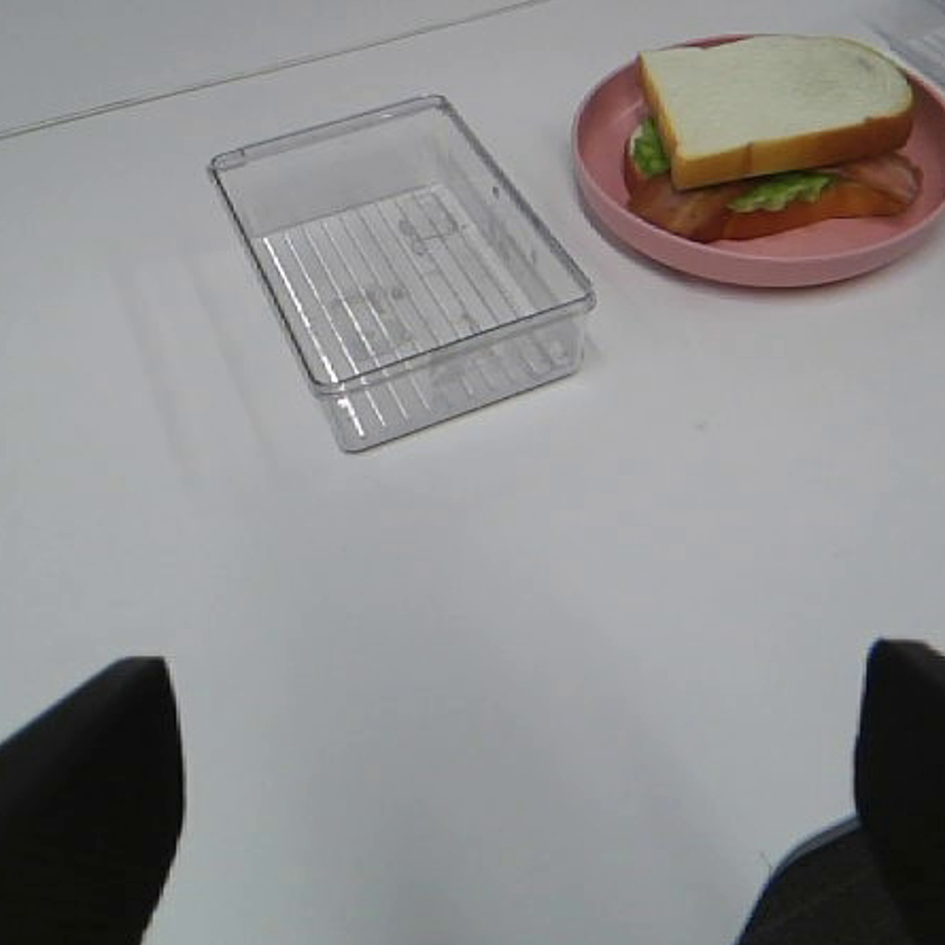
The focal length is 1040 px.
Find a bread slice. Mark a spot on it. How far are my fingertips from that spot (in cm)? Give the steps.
Where the fingertips would meet: pixel (511, 721), depth: about 12.1 cm
Bread slice: pixel (763, 105), depth: about 53.8 cm
Forward = object depth - fingertip depth = 53.8 - 12.1 = 41.7 cm
Right of the fingertips: about 12.8 cm
Down from the fingertips: about -20.6 cm
Total distance = sqrt(forward^2 + right^2 + down^2) = sqrt(41.7^2 + 12.8^2 + (-20.6)^2) = 48.2 cm
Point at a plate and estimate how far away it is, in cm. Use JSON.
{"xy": [835, 249], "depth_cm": 54.1}
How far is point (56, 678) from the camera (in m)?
0.400
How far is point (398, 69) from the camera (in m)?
0.686
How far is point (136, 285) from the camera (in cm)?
55.2
